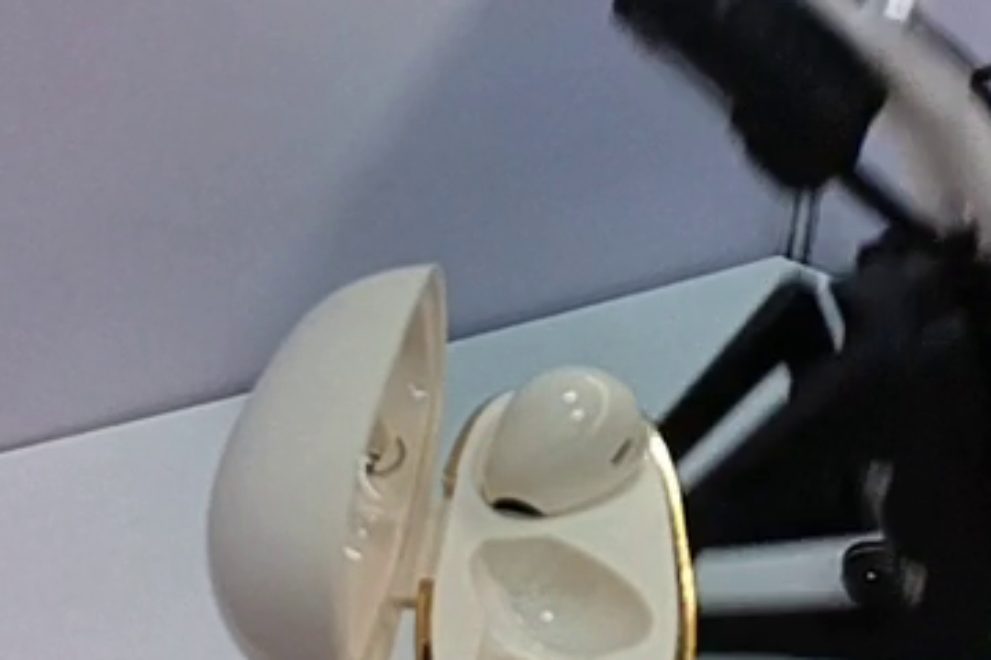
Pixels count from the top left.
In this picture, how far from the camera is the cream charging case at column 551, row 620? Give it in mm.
About 75 mm.
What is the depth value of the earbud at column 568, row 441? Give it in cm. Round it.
I'd estimate 8 cm.
